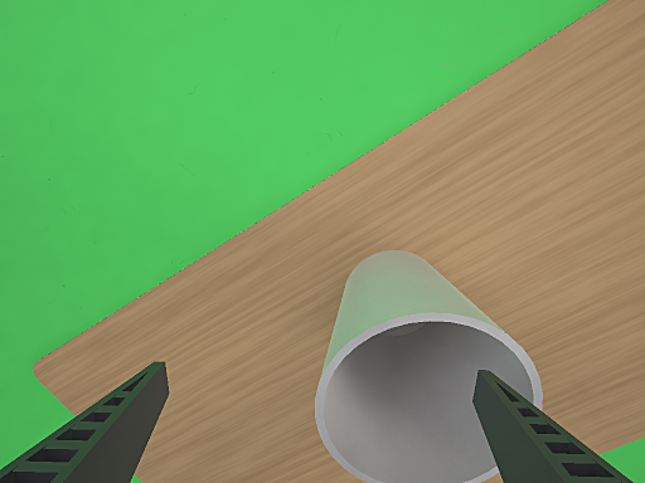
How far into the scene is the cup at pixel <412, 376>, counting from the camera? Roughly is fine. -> 194 mm
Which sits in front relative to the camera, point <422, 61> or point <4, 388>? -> point <422, 61>
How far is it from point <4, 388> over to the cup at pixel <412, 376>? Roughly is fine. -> 262 mm
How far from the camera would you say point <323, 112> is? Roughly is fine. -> 191 mm
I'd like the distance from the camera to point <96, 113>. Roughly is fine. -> 195 mm
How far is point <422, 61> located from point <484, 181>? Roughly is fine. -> 66 mm
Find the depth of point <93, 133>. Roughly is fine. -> 198 mm
